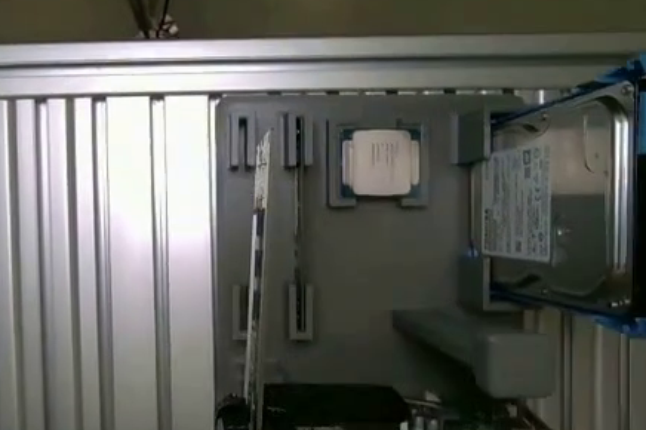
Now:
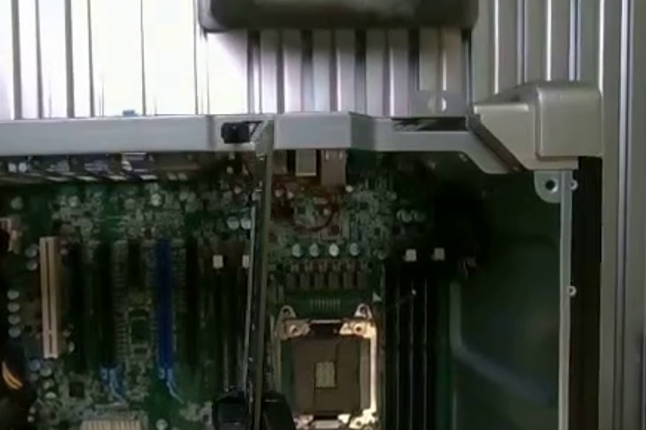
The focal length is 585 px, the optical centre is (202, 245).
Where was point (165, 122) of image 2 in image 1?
out of view
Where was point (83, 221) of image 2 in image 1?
out of view
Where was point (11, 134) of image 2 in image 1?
out of view
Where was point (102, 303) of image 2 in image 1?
out of view
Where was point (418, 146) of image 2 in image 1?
out of view
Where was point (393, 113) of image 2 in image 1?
out of view
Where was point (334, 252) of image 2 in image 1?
out of view
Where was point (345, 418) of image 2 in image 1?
out of view
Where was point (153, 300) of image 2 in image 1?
out of view
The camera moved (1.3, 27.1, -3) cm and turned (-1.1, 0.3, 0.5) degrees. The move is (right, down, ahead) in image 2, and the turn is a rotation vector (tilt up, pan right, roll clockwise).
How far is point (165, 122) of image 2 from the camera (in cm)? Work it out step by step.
Same point in image 1: out of view, so can't triangulate
Estimated depth ≈ 26.9 cm
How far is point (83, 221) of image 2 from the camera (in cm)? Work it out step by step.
Same point in image 1: out of view, so can't triangulate
Estimated depth ≈ 42.2 cm
